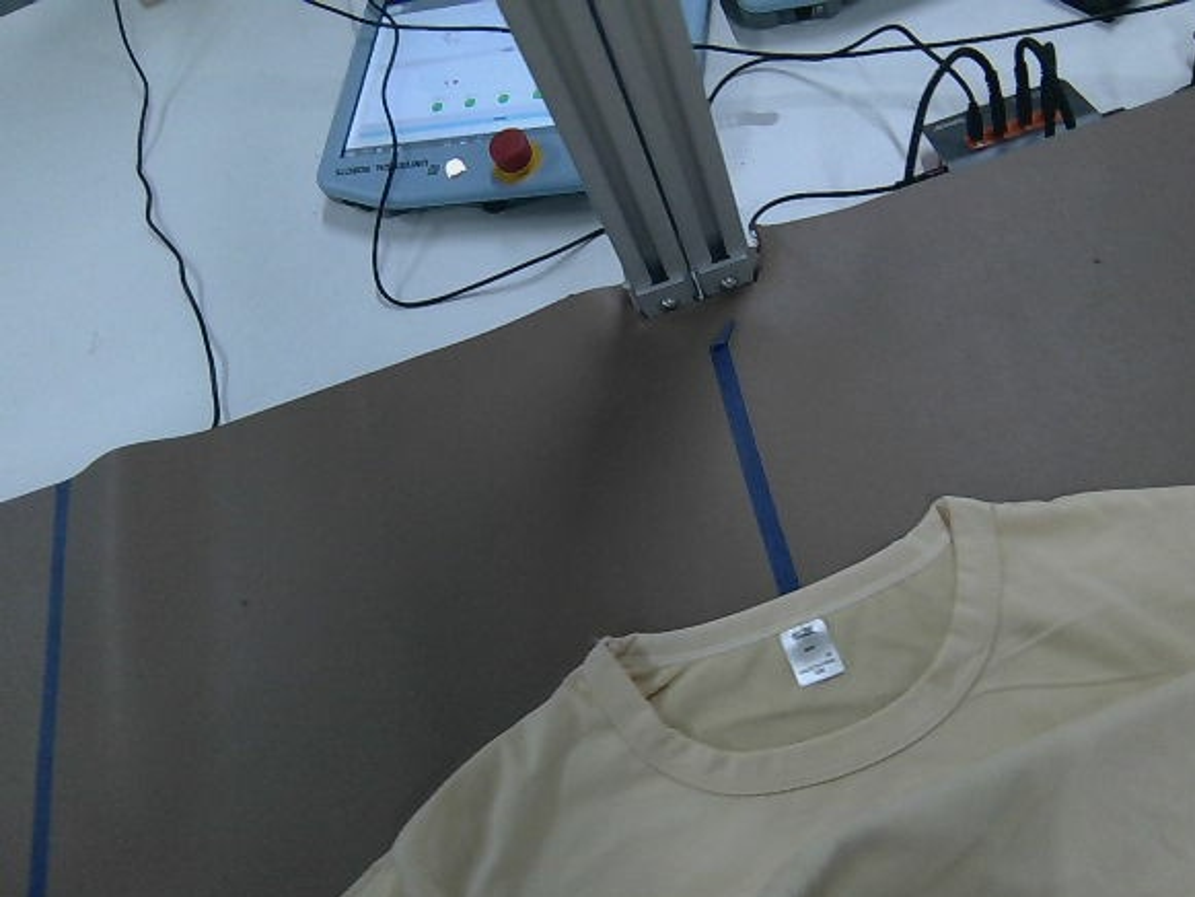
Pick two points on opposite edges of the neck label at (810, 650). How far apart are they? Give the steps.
Real size ≈ 2.6 cm
Endpoints: (800, 624), (823, 681)
Size in the image = √((823 − 800)² + (681 − 624)²) = 61 px
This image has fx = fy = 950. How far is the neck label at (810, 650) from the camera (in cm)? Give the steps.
Depth = focal length × real size / size in the image = 950 × 2.6 / 61 = 40.5 cm
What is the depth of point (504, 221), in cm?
69.8
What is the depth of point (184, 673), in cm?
49.1
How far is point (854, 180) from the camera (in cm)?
63.4
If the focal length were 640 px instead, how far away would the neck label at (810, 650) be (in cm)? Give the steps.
Depth = focal length × real size / size in the image = 640 × 2.6 / 61 = 27.3 cm
